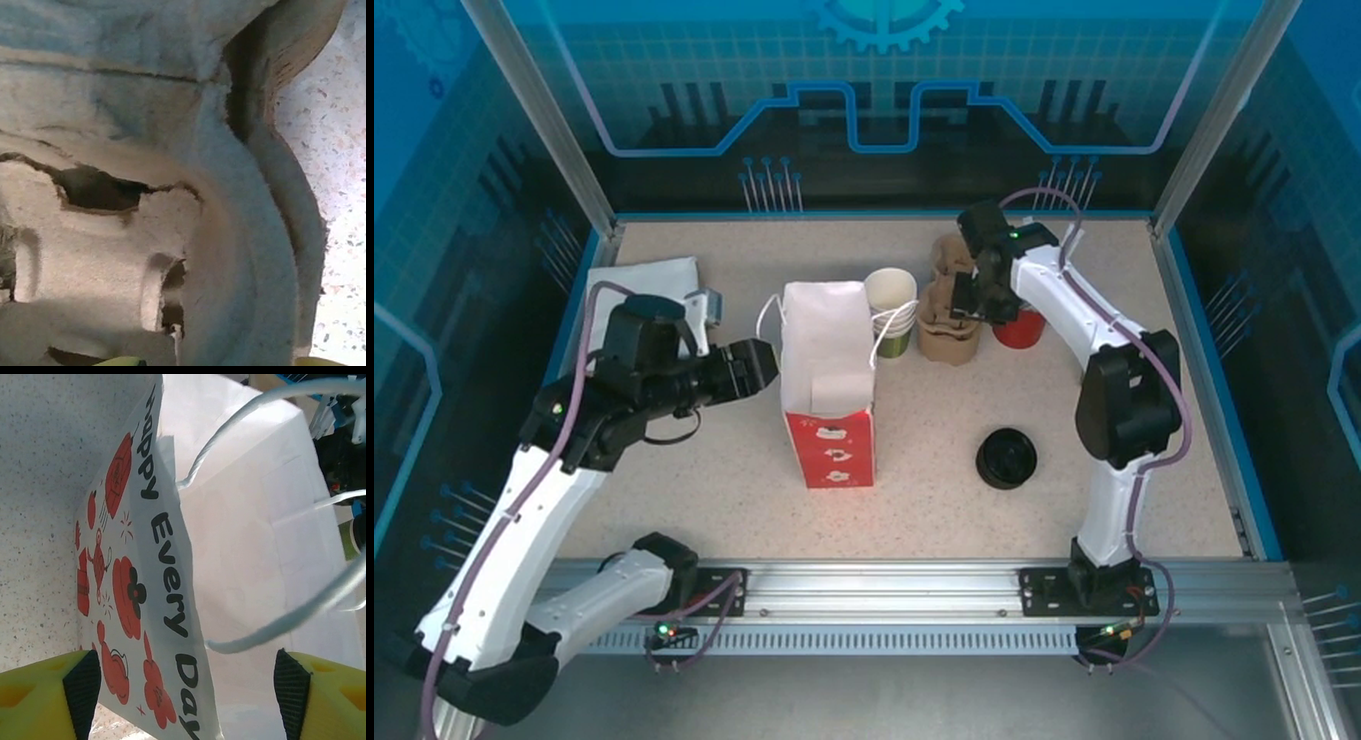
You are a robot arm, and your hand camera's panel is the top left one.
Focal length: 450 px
Camera-wise, the spot at 149,360 or the spot at 81,80, which is closer?
the spot at 81,80
Say the depth of the spot at 67,330. Measure in centimeters.
about 12.5 cm
Distance of the spot at 274,299 from camera < 10 cm? Return a boolean.
true
Is the camera more than 5.9 cm away from the spot at 84,304? Return a boolean.
true
Given 6 cm, is the spot at 222,209 nearer the camera than that? Return a boolean.
false
how about the spot at 334,293, is it farther than 9.3 cm from the camera
Return a boolean.
true
I need the actual distance from the spot at 81,80 to the spot at 222,209, not the on-screen one. Measure in centimeters.
about 3.1 cm
